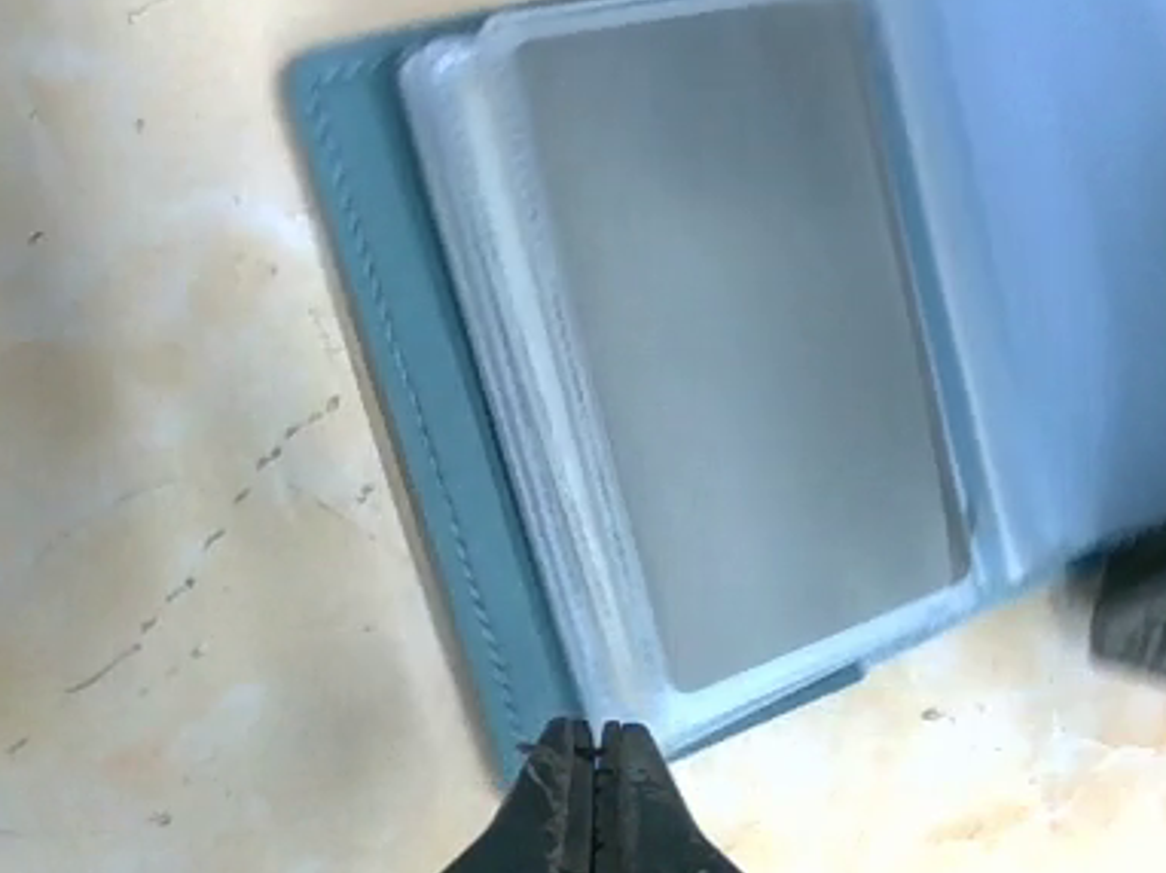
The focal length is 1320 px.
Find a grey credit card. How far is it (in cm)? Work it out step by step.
Position in the image: (706, 126)
Edges: (682, 15), (808, 646)
Size in the image = √((808 - 682)² + (646 - 15)²) = 643 px
True size ≈ 9.0 cm
Depth = focal length · true size / size in the image = 1320 · 9.0 / 643 = 18.5 cm
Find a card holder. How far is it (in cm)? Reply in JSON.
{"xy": [807, 227], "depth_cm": 18.7}
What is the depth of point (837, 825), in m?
0.206
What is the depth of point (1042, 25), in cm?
20.0
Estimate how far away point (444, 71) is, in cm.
16.7
